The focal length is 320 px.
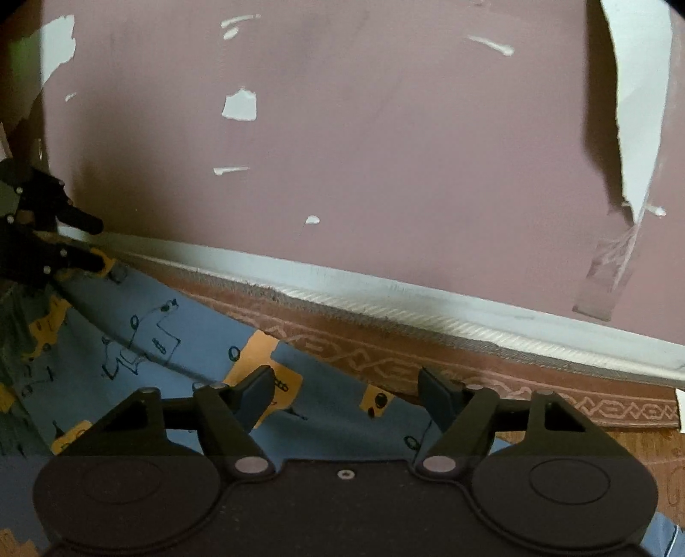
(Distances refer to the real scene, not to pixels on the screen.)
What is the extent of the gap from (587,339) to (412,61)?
24.1cm

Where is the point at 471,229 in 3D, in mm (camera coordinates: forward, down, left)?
(195, -43, -80)

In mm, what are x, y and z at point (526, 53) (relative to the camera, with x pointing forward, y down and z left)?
(111, -126, -94)

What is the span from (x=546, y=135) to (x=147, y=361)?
276 millimetres

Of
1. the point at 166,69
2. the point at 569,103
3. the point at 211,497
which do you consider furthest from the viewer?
the point at 166,69

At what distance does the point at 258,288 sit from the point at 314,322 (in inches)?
2.13

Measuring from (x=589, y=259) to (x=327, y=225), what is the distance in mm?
194

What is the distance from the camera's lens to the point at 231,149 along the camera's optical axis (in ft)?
0.644

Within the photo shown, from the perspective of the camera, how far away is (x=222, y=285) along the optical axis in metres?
0.228

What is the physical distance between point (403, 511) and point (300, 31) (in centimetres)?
20.8

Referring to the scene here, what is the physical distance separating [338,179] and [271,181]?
48 mm

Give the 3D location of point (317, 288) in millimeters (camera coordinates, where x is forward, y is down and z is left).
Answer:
(237, -5, 23)

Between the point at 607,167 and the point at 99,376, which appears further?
the point at 99,376

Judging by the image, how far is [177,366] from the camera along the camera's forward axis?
0.174 metres

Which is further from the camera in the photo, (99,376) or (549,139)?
(99,376)

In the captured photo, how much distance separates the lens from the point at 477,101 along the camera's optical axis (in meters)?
0.140

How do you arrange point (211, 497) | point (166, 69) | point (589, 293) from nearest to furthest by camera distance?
point (211, 497)
point (166, 69)
point (589, 293)

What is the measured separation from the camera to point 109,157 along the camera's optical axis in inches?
8.59

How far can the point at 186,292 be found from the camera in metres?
0.222

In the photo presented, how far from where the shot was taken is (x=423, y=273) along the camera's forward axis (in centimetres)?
22.9

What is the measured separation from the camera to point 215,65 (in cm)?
15.4

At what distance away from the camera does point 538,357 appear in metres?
0.196

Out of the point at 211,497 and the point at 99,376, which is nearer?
the point at 211,497
